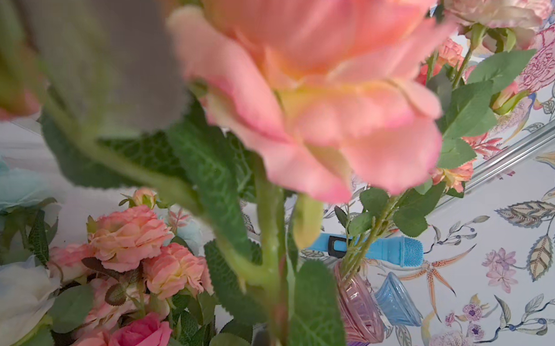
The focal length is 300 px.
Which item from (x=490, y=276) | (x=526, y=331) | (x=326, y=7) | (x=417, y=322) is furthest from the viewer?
(x=490, y=276)

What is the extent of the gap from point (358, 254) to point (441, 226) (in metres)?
0.608

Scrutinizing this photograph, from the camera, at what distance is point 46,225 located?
301 mm

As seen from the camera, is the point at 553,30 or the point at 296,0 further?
the point at 553,30

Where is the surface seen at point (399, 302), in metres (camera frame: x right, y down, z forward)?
(0.222, 0.220, 0.542)

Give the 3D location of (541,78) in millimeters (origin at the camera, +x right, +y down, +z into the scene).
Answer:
(564, -188, 644)

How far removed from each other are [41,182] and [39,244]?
52mm

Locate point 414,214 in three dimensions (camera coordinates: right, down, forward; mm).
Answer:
(142, 40, 311)

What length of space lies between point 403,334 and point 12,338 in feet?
2.701

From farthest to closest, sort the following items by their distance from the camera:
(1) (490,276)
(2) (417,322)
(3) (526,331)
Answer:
(1) (490,276)
(3) (526,331)
(2) (417,322)

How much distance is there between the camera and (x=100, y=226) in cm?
27.9

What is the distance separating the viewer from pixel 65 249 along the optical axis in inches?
10.88

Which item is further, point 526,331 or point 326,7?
point 526,331

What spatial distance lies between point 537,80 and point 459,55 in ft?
1.817

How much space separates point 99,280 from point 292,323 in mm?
256

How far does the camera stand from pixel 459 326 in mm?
718

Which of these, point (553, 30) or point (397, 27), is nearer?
point (397, 27)

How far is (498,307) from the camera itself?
0.690 m

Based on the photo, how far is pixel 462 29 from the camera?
9.59 inches

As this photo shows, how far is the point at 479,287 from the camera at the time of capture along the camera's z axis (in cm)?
72.7

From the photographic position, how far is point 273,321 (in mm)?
78

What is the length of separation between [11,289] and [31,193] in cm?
11.0

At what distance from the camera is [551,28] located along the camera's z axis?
55.6cm
